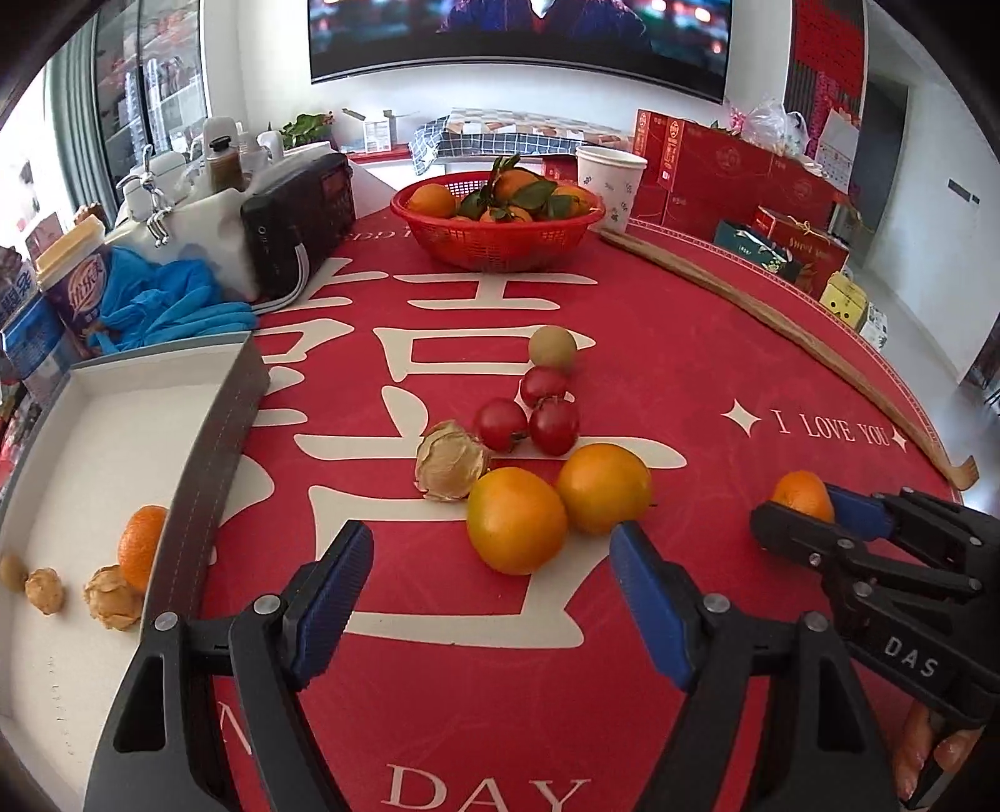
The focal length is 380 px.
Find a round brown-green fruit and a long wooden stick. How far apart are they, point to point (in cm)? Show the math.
Round brown-green fruit: pixel (552, 348), depth ≈ 18.6 cm
Long wooden stick: pixel (768, 315), depth ≈ 24.8 cm
Gap in the image plane ≈ 20.8 cm
Depth gap = 24.8 - 18.6 = 6.2 cm
Straight-line distance = √(gap in the image plane² + depth gap²) = √(20.8² + 6.2²) = 21.7 cm
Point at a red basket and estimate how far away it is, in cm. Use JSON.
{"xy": [500, 240], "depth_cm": 23.2}
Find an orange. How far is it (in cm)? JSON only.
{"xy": [516, 520], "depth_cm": 11.9}
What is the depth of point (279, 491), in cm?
15.2
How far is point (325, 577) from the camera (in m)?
0.080
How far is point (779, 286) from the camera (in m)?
0.313
